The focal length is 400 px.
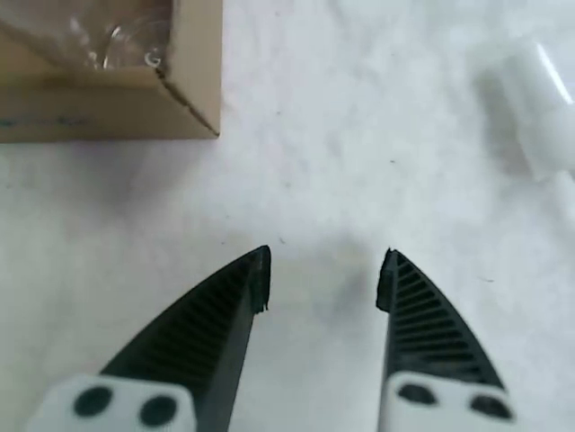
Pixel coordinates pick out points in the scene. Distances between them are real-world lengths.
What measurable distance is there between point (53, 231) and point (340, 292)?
124 mm

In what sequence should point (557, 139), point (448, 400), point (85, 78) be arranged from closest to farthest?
point (448, 400), point (85, 78), point (557, 139)

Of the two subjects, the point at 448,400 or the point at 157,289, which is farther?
the point at 157,289

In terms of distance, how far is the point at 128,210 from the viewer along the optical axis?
0.563 feet

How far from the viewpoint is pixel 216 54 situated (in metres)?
0.16

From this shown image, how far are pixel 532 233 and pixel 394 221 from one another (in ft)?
0.17

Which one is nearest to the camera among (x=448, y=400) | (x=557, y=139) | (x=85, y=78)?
(x=448, y=400)

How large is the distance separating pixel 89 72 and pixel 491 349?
163 mm

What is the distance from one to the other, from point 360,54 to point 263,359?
5.18 inches

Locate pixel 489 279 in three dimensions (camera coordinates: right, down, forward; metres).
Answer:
(0.075, 0.024, 0.157)

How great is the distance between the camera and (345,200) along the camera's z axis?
0.543 ft

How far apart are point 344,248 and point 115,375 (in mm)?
101

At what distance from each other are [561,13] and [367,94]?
0.281 feet

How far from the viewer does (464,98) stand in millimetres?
165

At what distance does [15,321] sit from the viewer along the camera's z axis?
0.559ft

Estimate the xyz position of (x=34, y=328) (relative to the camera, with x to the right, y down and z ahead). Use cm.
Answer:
(-10.9, 4.7, 16.9)

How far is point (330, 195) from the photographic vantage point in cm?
16.6

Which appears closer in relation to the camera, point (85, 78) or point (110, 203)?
point (85, 78)

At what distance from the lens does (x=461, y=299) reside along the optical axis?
157 millimetres

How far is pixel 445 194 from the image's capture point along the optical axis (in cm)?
16.2

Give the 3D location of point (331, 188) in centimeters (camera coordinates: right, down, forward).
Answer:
(1.5, -1.1, 16.6)

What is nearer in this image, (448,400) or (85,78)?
(448,400)

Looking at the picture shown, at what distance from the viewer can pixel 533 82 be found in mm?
156
